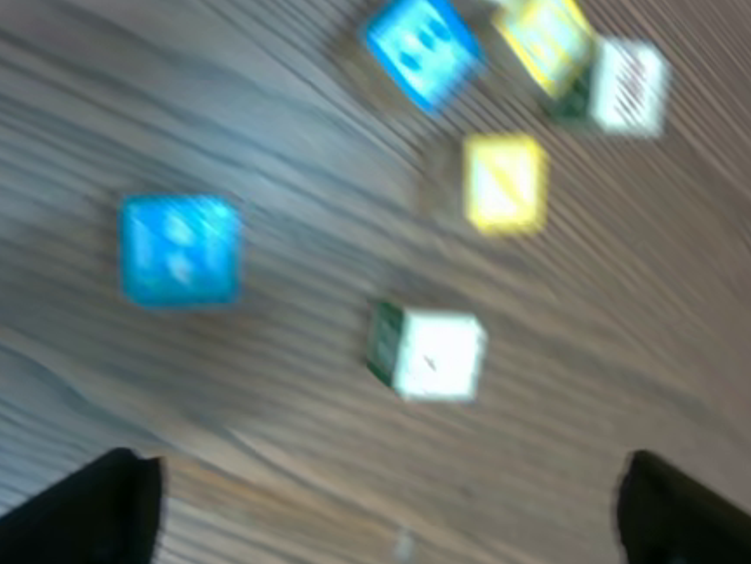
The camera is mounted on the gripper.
The yellow cube at pixel 505,181, when compared with the blue cube at pixel 181,246 in the photo, sits on the right.
The whitish cube at pixel 431,352 is the target; the vertical direction the yellow cube at pixel 505,181 needs to travel in the image is down.
The side of the image the whitish cube at pixel 431,352 must move toward to reach the blue cube at pixel 181,246 is the left.
In image terms, the vertical direction the blue cube at pixel 181,246 must move to reach the whitish cube at pixel 431,352 is down.
